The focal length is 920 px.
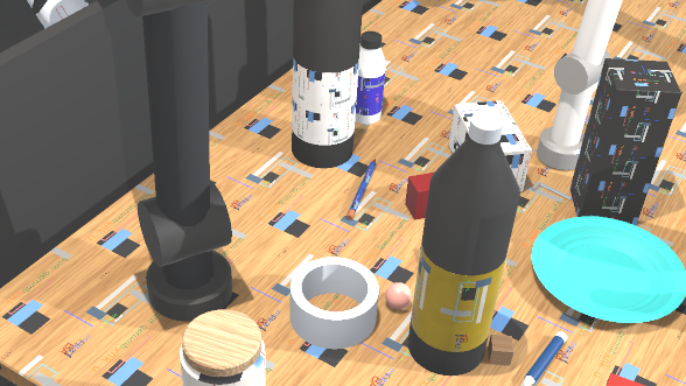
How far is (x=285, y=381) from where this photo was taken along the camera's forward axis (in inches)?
39.21

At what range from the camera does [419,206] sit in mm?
1204

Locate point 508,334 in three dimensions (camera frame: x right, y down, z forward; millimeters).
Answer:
(192, 164, 1067)

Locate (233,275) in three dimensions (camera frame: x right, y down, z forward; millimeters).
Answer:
(-133, 101, 1119)

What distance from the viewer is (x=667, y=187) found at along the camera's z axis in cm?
129.8

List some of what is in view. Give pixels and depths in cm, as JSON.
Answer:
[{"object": "marker", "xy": [545, 359], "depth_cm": 102.1}, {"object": "box", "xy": [624, 138], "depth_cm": 114.0}, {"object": "pen", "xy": [361, 190], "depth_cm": 124.4}]

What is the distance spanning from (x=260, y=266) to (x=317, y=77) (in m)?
0.26

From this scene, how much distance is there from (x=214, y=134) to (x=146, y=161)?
105 millimetres

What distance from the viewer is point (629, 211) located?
1.21 metres

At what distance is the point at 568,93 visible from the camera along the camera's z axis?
125.5cm

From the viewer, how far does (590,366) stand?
40.71 inches

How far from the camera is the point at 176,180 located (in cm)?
93.9

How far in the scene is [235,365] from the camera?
825 millimetres

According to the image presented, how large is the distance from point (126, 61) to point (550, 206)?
594mm
